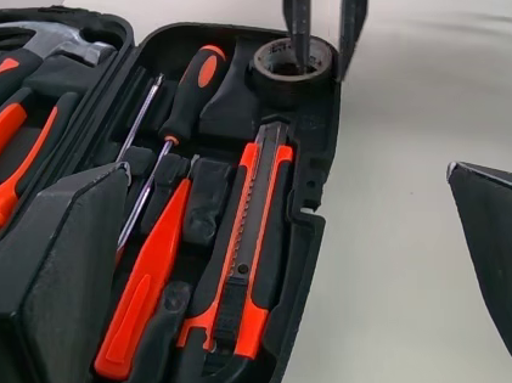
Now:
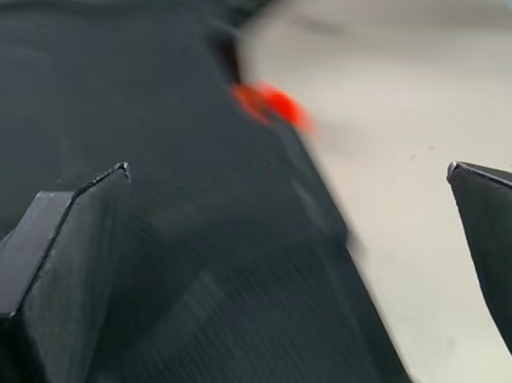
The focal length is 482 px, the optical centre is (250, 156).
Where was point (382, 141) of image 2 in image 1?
[360, 179]
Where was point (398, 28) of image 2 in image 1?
[418, 89]
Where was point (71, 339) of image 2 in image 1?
on the gripper
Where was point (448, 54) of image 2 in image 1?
[452, 115]
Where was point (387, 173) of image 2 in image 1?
[353, 203]
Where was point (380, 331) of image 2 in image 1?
[288, 298]
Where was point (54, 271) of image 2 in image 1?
on the gripper
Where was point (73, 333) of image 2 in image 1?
on the gripper
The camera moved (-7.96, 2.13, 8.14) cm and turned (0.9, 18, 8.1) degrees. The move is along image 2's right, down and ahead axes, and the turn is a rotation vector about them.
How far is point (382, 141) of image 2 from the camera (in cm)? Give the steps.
Same point in image 1: (360, 179)
Lens distortion: small
Corrected for the turn = (360, 179) rotated by (-0.9, -18, -8.1) degrees = (210, 181)
Shift in x = 210 - 382 = -172 px
Pixels from centre = 210 - 250 = -40 px
Depth = (focal length · move right - pixels from centre · move ahead) / shift = (482 · (-7.96) - (-40) · 8.14) / (-172) = (-3836.72 - (-325.6)) / (-172) = -3511.12 / (-172) = 20.4 cm
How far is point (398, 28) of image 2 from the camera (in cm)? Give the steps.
Same point in image 1: (418, 89)
Lens distortion: small
Corrected for the turn = (418, 89) rotated by (-0.9, -18, -8.1) degrees = (251, 89)
Shift in x = 251 - 398 = -147 px
Pixels from centre = 251 - 250 = 1 px
Depth = (focal length · move right - pixels from centre · move ahead) / shift = (482 · (-7.96) - 1 · 8.14) / (-147) = (-3836.72 - 8.14) / (-147) = -3844.86 / (-147) = 26.2 cm
